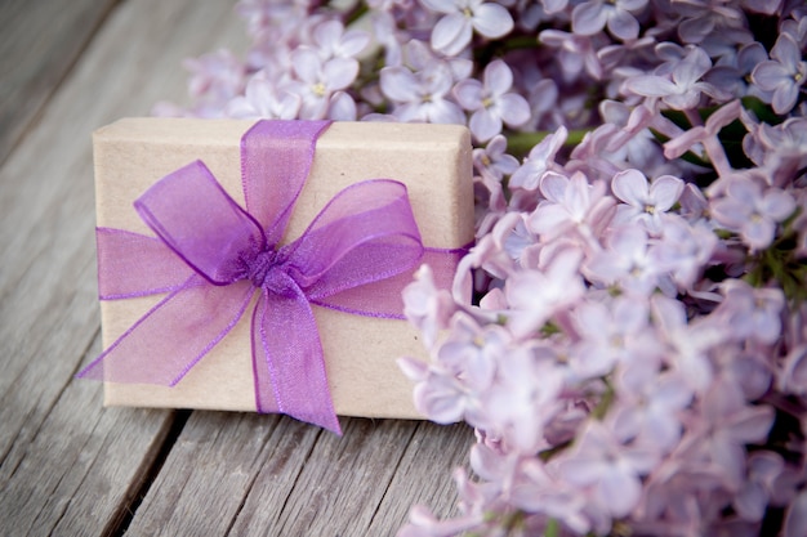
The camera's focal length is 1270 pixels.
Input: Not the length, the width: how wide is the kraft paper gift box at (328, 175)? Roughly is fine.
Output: I'd say 8 cm.
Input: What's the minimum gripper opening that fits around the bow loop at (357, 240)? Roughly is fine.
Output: Around 2 cm across.
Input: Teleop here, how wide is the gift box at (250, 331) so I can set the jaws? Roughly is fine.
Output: Approximately 8 cm.
